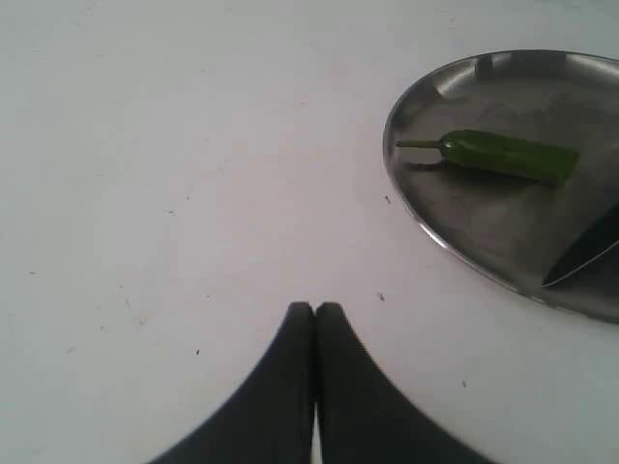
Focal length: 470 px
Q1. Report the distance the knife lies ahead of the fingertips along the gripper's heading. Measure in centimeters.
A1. 15.7

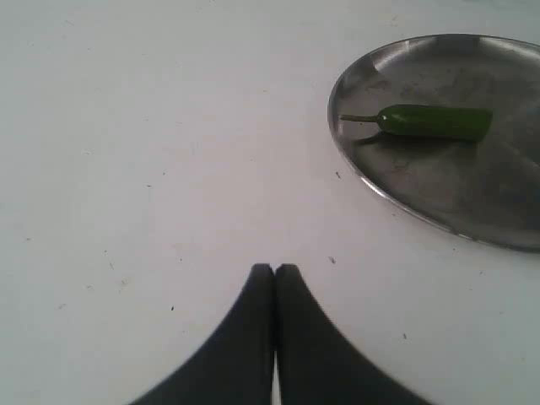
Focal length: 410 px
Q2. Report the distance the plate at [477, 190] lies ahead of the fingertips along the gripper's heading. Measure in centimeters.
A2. 17.3

